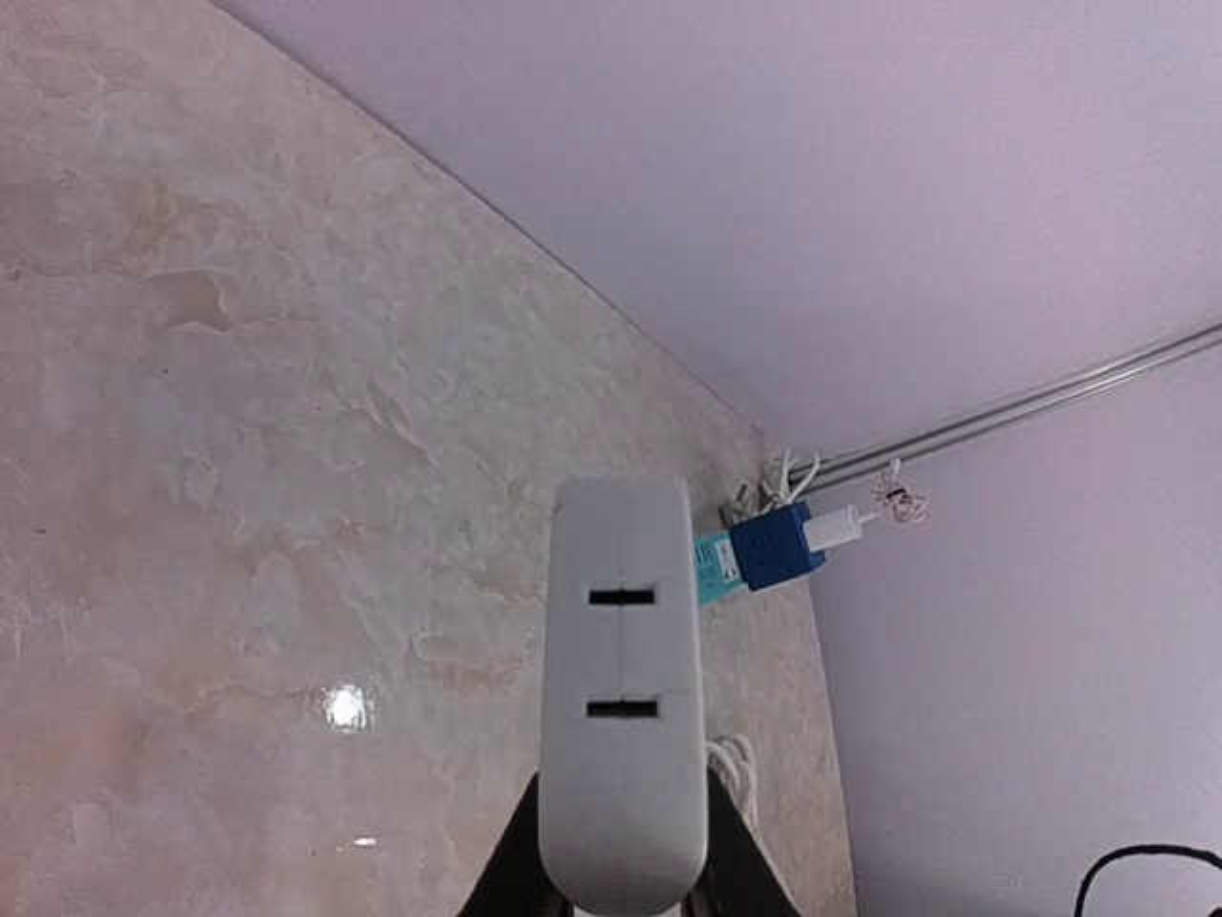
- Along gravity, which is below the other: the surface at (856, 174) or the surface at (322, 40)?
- The surface at (322, 40)
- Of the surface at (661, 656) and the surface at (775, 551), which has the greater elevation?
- The surface at (661, 656)
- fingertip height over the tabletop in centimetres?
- About 17.5 cm
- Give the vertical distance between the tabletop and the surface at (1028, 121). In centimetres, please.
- About 39.0 cm
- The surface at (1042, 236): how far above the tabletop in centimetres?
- About 39.0 cm
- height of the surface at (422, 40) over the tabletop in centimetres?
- About 5.9 cm
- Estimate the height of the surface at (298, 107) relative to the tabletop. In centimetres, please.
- About 0.0 cm
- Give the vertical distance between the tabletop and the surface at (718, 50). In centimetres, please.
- About 19.7 cm
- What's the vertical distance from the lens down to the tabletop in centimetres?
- About 23.4 cm
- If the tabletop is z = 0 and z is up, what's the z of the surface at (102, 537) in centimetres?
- About 0.0 cm
